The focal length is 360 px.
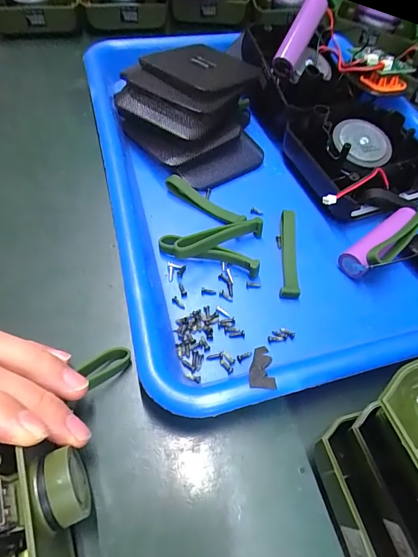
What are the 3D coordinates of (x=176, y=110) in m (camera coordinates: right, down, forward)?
(-0.023, -0.116, 0.253)

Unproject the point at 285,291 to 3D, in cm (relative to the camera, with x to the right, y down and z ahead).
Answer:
(4.5, 0.8, 21.4)

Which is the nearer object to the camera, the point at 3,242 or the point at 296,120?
the point at 3,242

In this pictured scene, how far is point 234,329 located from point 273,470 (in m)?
0.073

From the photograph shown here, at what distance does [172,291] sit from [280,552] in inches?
5.33

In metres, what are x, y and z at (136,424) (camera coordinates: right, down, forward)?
(-0.035, 0.071, 0.176)

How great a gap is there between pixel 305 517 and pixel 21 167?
0.294 m

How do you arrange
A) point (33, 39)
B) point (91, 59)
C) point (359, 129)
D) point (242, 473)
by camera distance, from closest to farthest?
point (242, 473) < point (359, 129) < point (91, 59) < point (33, 39)

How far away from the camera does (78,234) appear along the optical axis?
0.244 meters

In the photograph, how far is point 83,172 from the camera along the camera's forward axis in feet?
0.915

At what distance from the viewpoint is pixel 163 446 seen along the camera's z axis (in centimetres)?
17.1

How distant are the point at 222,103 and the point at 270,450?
9.24 inches

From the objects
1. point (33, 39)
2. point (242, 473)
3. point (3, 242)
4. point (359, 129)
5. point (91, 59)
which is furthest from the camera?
point (33, 39)

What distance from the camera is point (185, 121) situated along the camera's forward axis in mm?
255

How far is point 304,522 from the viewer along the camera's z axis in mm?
158

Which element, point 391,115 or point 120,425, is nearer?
point 120,425

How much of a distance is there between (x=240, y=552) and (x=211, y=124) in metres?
0.255

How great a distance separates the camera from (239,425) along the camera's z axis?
17.9 centimetres

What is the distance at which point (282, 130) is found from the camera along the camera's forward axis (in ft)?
0.962

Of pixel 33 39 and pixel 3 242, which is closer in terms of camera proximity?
pixel 3 242

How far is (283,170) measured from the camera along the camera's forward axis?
284 millimetres

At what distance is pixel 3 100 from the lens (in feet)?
1.072

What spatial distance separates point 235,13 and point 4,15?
256 millimetres
